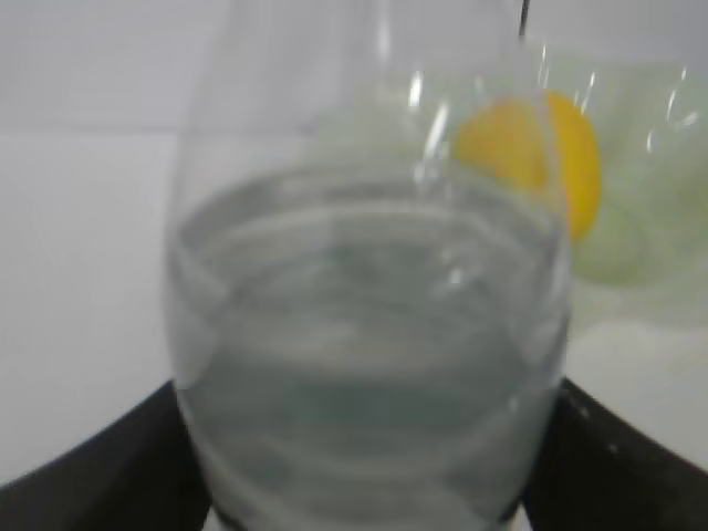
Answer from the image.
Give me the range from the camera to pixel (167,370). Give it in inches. approx. 7.8 inches
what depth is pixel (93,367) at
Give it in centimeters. approx. 19.8 centimeters
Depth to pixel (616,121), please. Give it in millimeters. approx. 283 millimeters
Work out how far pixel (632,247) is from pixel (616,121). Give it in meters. approx. 0.080 meters
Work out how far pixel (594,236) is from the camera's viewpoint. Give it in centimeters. approx. 24.5 centimeters
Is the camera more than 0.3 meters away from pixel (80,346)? no
